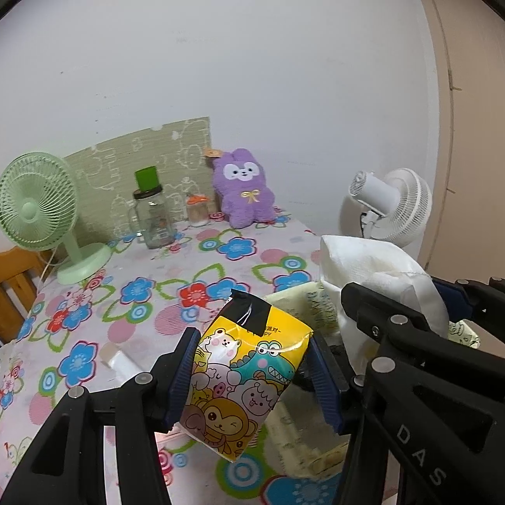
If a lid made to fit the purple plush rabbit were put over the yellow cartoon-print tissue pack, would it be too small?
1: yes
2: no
2
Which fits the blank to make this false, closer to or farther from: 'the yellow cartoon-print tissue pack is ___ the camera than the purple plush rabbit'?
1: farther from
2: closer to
1
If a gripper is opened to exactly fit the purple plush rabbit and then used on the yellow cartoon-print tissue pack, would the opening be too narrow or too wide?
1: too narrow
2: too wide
2
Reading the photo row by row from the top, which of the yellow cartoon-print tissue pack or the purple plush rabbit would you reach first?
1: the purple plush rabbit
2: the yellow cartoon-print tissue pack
1
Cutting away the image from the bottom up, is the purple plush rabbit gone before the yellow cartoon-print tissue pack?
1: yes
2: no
2
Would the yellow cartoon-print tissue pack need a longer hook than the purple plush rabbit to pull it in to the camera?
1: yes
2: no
2
